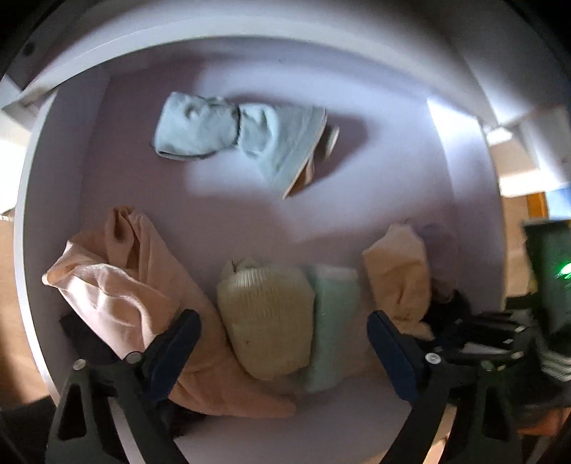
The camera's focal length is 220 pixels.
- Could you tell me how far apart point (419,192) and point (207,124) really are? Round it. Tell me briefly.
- It's about 26 cm.
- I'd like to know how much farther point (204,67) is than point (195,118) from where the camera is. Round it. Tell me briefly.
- The gap is 4 cm.
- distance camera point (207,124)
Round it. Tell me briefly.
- It's roughly 14 cm from the lens.
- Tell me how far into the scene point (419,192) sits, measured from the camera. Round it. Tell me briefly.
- I'd say 24 cm.
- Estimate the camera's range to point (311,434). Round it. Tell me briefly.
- 18 cm.
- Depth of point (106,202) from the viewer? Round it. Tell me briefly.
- 16 cm or so.
